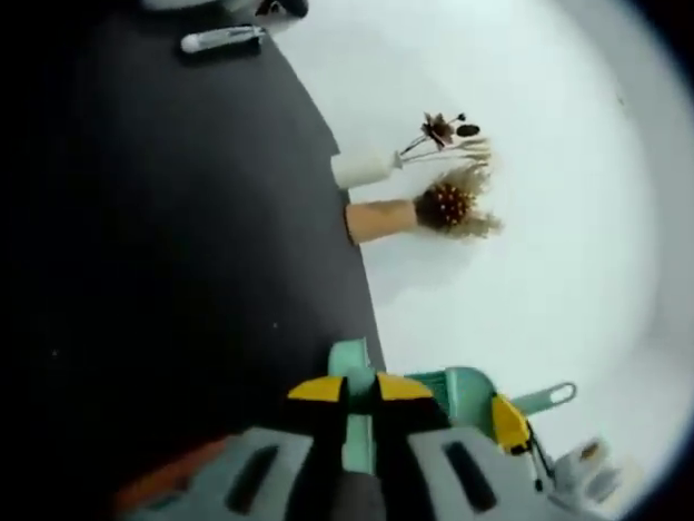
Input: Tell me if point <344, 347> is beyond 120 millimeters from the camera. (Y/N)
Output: Y.
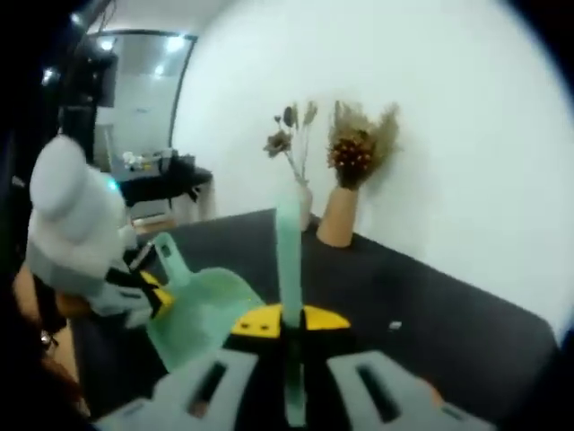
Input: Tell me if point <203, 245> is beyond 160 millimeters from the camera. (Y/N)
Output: Y.
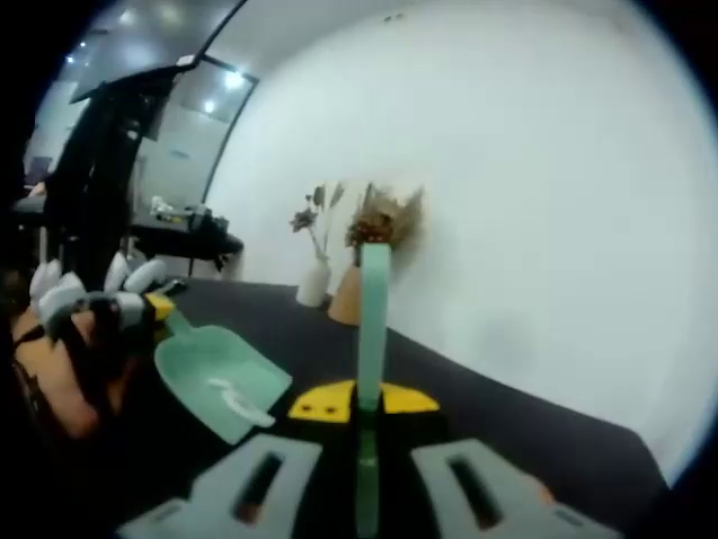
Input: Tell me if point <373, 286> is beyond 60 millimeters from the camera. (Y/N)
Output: Y.
